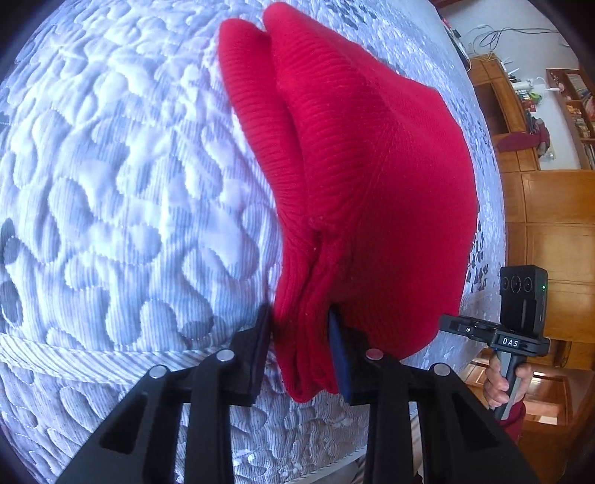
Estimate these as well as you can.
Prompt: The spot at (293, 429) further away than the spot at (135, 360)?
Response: yes

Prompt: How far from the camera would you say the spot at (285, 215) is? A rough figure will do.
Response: It's about 111 mm away.

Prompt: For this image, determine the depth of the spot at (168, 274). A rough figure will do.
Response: Maybe 87 mm.

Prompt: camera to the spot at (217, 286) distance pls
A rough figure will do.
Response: It's roughly 100 mm from the lens.

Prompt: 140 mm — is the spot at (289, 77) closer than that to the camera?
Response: yes

